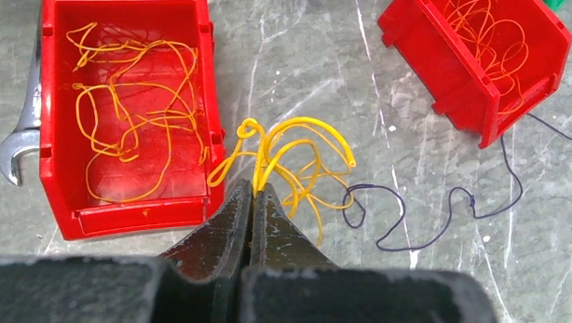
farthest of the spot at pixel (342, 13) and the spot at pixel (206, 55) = spot at pixel (342, 13)
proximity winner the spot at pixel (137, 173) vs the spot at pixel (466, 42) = spot at pixel (137, 173)
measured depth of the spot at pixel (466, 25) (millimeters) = 442
